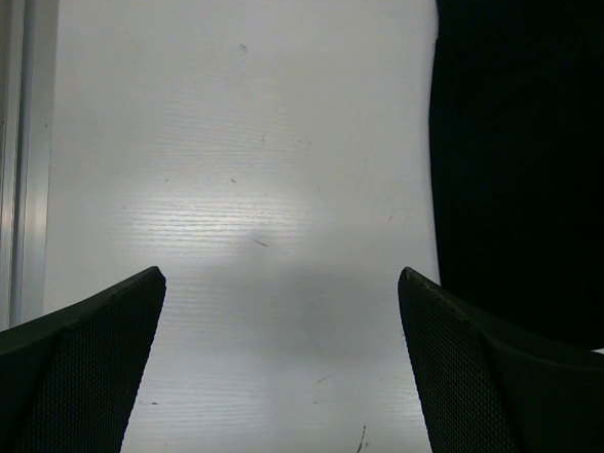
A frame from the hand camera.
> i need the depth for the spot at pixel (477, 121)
I'd say 366 mm.
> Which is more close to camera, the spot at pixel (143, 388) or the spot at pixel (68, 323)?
It's the spot at pixel (68, 323).
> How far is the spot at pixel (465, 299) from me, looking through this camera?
Looks like 358 mm.
